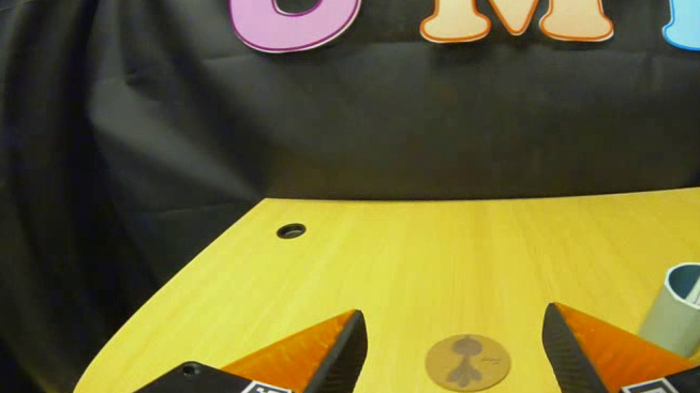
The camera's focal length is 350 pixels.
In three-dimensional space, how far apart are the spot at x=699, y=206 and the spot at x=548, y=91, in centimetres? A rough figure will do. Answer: 43 cm
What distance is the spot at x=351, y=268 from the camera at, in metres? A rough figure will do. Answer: 0.49 m
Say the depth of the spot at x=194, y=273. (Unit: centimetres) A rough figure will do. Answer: 51 cm
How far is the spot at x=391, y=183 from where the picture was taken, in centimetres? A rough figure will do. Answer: 65 cm
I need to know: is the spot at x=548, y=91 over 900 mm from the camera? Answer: no
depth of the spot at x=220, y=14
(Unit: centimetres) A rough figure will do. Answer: 54 cm
